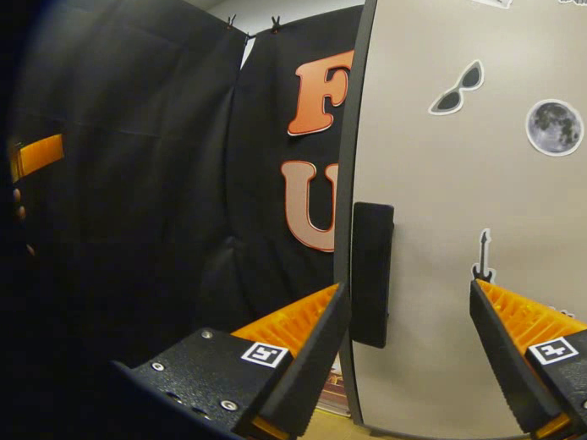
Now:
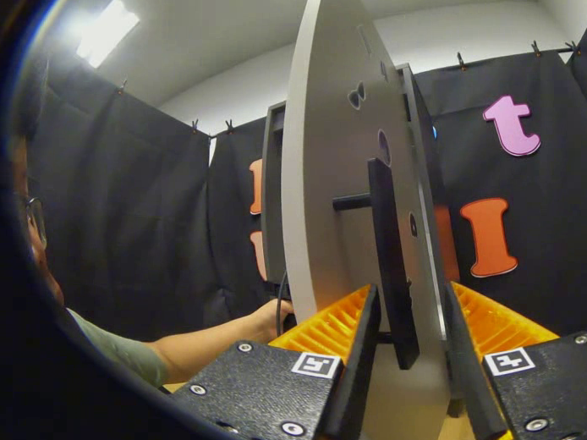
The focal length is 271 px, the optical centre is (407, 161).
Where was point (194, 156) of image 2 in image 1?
[223, 57]
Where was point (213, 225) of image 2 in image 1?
[233, 143]
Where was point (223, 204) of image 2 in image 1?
[251, 119]
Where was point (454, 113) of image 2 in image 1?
hidden
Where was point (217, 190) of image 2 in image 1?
[246, 101]
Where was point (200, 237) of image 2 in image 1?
[216, 156]
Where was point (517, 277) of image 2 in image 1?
out of view
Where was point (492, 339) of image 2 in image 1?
on the gripper
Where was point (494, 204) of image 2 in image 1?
out of view
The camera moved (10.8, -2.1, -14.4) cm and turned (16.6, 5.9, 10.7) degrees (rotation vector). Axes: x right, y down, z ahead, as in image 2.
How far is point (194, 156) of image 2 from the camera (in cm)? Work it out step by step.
In image 1: (223, 57)
Lens distortion: too large to triangulate
Depth by eye ≈ 96.6 cm
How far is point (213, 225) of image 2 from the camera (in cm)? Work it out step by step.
In image 1: (233, 143)
Lens distortion: too large to triangulate
Depth by eye ≈ 82.8 cm
